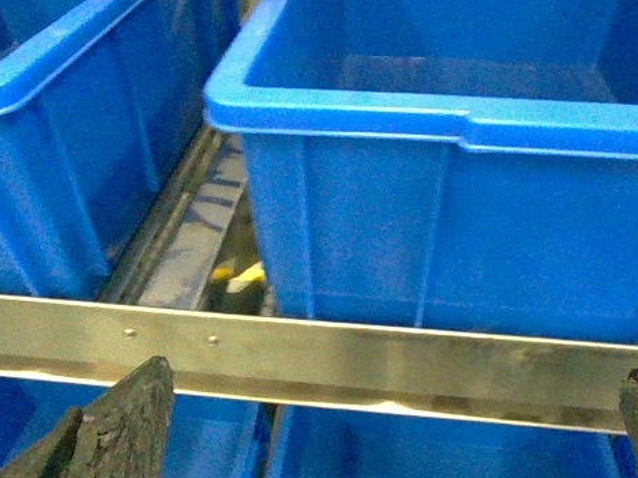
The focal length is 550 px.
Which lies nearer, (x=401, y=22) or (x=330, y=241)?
(x=330, y=241)

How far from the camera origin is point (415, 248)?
0.28 metres

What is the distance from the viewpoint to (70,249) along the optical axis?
0.34 m

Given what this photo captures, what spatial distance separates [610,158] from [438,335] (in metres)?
0.12

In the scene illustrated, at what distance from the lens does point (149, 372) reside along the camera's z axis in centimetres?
9.2

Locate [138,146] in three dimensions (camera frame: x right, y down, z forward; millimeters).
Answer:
(-136, -70, 420)

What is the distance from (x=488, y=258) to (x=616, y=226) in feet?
0.21

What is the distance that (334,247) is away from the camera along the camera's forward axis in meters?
0.29

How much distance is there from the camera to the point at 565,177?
0.23 metres

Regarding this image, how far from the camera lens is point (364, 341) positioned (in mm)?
296

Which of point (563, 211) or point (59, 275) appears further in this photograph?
point (59, 275)

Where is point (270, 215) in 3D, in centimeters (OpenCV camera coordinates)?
(-2.5, -1.2, 28.5)

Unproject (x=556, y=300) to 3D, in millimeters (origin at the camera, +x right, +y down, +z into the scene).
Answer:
(134, 35, 300)

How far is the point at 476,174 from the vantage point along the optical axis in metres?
0.24

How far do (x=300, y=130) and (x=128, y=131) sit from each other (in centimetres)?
20.9

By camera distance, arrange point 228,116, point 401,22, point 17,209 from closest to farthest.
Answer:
point 228,116 < point 17,209 < point 401,22

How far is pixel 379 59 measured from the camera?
684mm

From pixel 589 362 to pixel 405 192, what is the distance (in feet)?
0.45

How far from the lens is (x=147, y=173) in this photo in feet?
1.44

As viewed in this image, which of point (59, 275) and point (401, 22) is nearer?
point (59, 275)

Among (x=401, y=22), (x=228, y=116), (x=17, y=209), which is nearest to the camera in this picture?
(x=228, y=116)

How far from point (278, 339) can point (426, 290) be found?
0.09 meters

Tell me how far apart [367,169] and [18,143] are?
17.7cm
